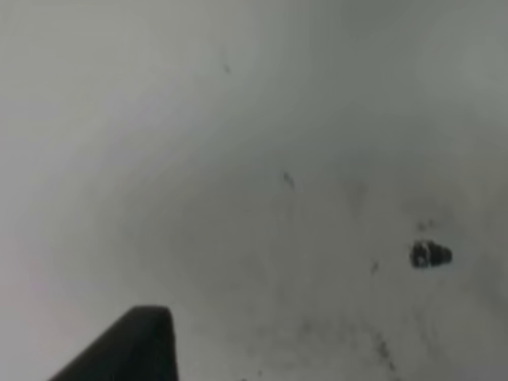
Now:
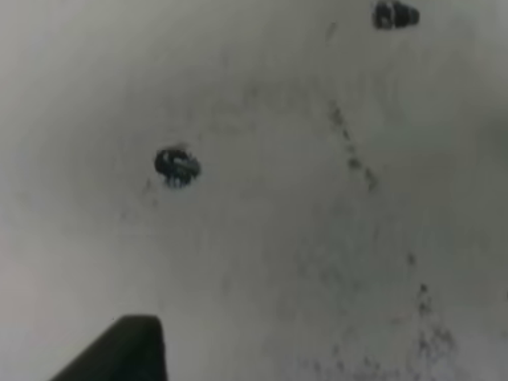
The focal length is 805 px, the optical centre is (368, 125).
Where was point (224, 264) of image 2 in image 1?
out of view
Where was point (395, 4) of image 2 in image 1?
[430, 245]
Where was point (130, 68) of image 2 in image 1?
[197, 310]
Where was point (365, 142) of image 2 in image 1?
[409, 374]
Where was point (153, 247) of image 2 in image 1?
out of view
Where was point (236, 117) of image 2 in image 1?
[292, 353]
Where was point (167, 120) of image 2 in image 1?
[230, 358]
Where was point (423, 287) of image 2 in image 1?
out of view
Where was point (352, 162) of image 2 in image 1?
out of view
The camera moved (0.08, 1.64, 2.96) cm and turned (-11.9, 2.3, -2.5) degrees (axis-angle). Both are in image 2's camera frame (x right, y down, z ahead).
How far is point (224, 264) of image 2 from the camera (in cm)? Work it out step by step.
Same point in image 1: out of view, so can't triangulate
Depth ≈ 19.7 cm
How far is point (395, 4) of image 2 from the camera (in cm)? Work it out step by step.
Same point in image 1: (430, 245)
Lens distortion: small
Corrected for the turn = (430, 245) rotated by (11.9, -2.3, 2.5) degrees = (395, 79)
Disparity in y = 79 - 4 = 75 px
Pixels from centre = 79 - 125 = -46 px
Depth = (focal length × move down - pixels from centre × move ahead) / disparity = (805 × 1.64 - (-46) × 2.96) / 75 = (1320.2 - (-136.16)) / 75 = 1456.36 / 75 = 19.4 cm
